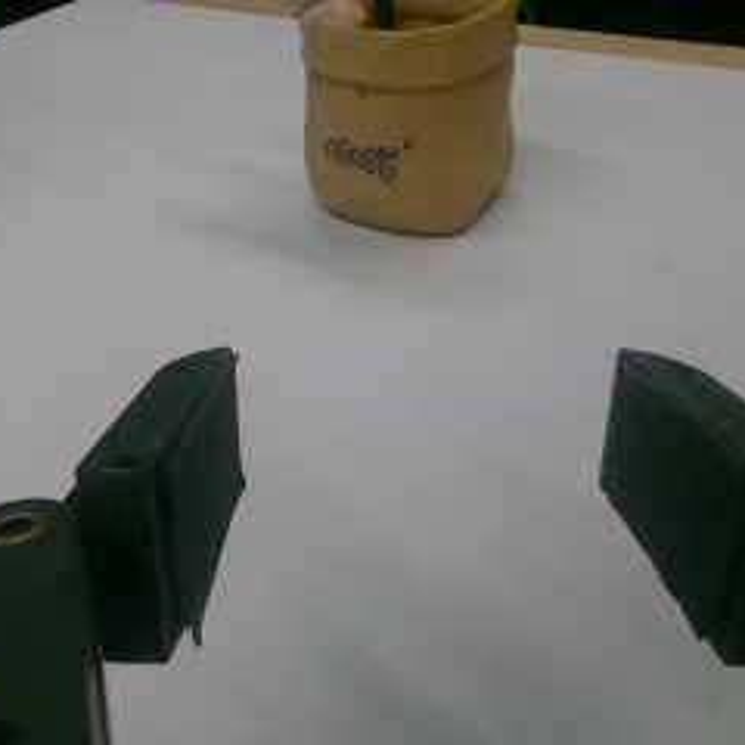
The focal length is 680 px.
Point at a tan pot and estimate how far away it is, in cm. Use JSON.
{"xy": [408, 85], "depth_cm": 22.4}
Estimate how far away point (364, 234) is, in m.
0.274
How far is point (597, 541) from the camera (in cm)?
16.3
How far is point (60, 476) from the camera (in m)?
0.197
